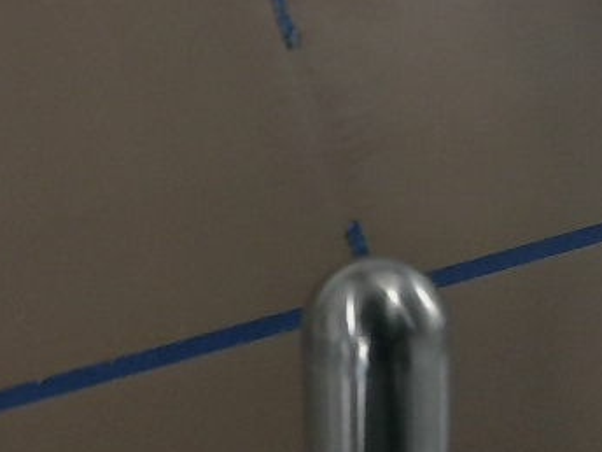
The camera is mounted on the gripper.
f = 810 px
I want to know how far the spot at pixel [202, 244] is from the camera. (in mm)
426 mm
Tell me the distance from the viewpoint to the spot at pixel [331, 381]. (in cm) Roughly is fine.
14 cm
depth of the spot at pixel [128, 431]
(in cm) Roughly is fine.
39 cm
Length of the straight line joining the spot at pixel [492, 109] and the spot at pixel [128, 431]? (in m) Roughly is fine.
0.27 m
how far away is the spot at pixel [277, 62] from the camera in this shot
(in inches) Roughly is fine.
18 in
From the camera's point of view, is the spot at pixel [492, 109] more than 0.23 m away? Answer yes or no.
Yes
